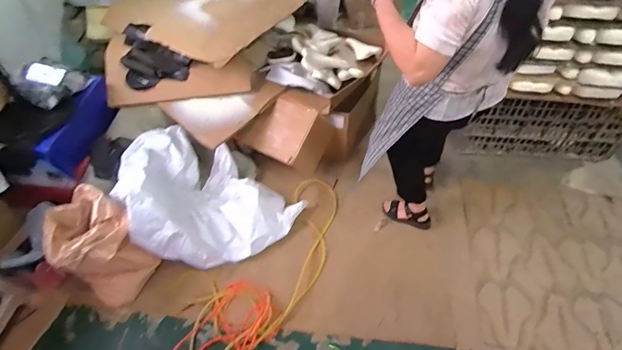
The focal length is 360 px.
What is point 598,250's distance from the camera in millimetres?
1652

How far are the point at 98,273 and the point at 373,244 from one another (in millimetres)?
1241

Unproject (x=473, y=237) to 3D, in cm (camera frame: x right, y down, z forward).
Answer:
(76.1, 29.2, 169.2)

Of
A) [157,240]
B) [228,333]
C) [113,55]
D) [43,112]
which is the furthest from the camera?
[113,55]

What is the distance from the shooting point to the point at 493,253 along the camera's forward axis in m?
1.63

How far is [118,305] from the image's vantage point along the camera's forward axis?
160.6 cm

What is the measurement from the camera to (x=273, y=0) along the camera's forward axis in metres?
2.11

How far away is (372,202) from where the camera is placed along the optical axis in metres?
1.83

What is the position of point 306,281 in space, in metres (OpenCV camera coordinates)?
(-0.020, 0.462, 1.569)

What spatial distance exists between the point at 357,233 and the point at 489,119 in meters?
0.93

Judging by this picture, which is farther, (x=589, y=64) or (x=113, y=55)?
(x=113, y=55)

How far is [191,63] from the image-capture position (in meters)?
1.91

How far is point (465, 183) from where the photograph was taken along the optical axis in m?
1.91

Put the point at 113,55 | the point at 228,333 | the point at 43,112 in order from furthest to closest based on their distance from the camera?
1. the point at 113,55
2. the point at 43,112
3. the point at 228,333

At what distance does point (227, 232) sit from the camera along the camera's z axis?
1700 mm

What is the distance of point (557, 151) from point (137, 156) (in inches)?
87.54

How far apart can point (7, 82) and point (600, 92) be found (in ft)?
8.97

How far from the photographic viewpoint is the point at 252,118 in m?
1.87

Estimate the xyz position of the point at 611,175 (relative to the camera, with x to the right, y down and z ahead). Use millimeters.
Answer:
(1616, 0, 1942)

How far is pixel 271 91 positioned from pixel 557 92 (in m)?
1.36

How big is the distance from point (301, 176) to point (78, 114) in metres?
1.12

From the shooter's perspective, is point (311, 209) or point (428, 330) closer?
point (428, 330)

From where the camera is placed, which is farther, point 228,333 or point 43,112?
point 43,112
